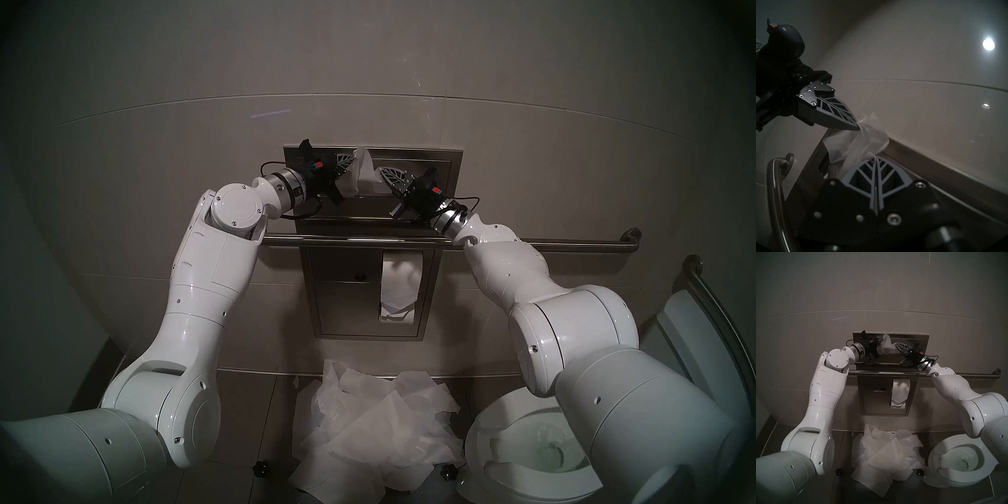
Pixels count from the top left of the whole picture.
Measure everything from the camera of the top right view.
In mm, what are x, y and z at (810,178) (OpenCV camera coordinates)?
(-168, 122, 266)

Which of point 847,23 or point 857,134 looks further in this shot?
point 847,23

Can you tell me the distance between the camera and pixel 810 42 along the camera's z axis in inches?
38.20

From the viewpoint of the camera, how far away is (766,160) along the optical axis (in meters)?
0.628

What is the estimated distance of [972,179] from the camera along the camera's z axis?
0.112 metres

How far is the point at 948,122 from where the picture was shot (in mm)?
161

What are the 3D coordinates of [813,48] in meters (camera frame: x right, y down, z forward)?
(-0.631, -0.714, 1.006)

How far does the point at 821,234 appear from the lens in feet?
0.128

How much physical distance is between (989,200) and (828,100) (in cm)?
21.7

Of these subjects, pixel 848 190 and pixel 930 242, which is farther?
pixel 848 190

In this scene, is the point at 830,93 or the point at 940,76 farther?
the point at 940,76

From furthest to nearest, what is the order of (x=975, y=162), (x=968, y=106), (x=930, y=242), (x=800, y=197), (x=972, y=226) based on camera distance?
(x=800, y=197)
(x=968, y=106)
(x=975, y=162)
(x=972, y=226)
(x=930, y=242)

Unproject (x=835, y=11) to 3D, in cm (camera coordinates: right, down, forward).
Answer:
(-43.8, -110.1, 96.9)

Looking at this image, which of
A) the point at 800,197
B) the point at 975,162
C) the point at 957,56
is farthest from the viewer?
the point at 800,197

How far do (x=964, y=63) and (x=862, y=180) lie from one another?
231 mm

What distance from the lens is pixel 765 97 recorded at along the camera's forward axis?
4.51 inches

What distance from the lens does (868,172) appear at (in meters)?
0.092

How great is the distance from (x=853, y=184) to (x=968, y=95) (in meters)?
0.180

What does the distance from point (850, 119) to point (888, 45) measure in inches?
12.87

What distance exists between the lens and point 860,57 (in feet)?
1.491

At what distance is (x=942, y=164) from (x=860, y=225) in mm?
119

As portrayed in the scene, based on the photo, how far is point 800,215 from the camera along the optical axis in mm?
224

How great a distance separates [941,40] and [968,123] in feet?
0.689
